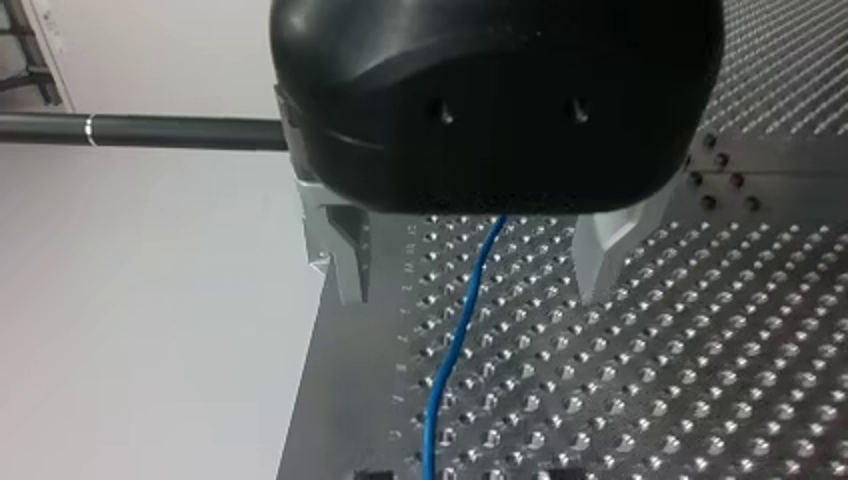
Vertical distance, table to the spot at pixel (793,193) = 0 mm
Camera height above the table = 240 mm
